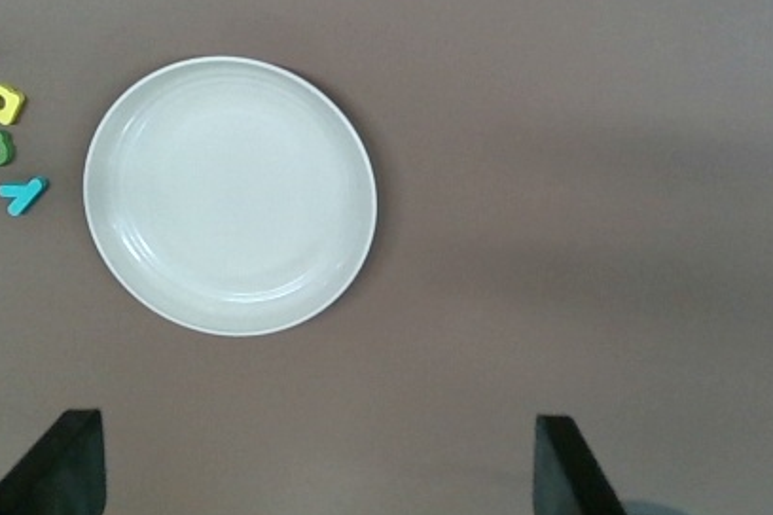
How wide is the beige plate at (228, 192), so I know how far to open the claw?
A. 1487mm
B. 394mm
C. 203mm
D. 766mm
C
